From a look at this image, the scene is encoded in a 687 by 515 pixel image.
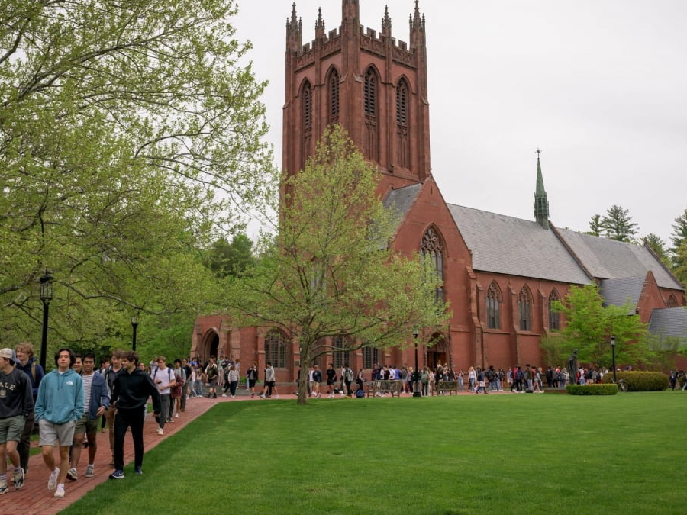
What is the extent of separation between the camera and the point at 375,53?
5584 cm

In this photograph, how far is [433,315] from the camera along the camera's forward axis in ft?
97.2

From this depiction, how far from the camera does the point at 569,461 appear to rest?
1158cm

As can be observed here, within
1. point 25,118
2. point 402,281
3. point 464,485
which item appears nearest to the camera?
point 464,485

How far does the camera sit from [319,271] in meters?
27.5

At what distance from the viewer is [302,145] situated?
2231 inches

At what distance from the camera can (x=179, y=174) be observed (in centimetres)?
1851

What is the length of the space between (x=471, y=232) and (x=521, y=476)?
1933 inches

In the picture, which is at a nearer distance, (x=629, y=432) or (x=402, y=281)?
(x=629, y=432)

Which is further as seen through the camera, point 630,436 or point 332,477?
point 630,436

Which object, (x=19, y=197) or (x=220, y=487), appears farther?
(x=19, y=197)

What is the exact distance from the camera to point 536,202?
226 ft

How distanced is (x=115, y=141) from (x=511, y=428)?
11653 millimetres

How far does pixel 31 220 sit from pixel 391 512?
1159 centimetres

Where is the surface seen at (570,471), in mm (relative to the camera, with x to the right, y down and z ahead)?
(3465, 3261, 10582)

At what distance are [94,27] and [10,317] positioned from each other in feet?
28.6

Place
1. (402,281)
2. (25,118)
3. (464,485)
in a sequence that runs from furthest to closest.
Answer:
(402,281) > (25,118) > (464,485)

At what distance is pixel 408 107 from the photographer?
5758 centimetres

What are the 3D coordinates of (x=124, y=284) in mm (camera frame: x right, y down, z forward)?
(-5660, 692, 17988)

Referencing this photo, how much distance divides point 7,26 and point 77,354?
9.55 metres

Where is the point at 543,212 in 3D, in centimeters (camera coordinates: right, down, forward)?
(1979, -446, 6875)

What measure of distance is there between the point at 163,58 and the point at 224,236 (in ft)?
16.1

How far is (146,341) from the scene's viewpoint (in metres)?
59.7
